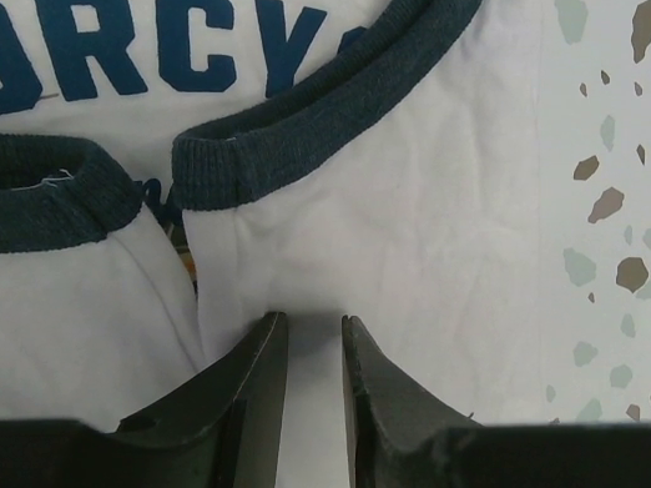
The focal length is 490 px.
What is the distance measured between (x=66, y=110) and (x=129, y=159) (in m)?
0.018

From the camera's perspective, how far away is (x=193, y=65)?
0.130 meters

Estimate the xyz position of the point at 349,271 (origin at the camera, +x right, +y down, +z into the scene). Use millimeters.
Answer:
(8, 9, 154)

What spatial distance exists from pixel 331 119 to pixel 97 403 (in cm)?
10.1

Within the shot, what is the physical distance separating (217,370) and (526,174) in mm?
133

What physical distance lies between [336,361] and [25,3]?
12.9cm

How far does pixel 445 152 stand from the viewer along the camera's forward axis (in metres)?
0.160

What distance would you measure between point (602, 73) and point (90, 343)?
0.200 m

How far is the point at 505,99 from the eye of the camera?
167mm

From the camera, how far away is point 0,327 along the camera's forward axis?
12.4 cm

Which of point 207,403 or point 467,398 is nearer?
point 207,403

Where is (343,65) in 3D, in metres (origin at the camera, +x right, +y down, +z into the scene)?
(0.005, -0.051, 0.139)

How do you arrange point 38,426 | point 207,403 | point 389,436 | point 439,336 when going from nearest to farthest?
point 38,426 < point 389,436 < point 207,403 < point 439,336

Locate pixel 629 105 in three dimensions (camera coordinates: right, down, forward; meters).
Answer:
(0.122, -0.056, 0.190)

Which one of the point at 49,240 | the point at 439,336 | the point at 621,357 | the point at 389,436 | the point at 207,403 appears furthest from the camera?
the point at 621,357

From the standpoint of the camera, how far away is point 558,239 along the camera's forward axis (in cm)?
18.9

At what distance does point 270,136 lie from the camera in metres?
0.129

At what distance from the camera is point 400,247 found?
161 millimetres

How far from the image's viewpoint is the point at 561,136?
18.1cm

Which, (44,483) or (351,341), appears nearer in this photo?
(44,483)

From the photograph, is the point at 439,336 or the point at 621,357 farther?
the point at 621,357

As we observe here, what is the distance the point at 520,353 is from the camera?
0.632ft

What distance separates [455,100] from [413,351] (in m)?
0.087
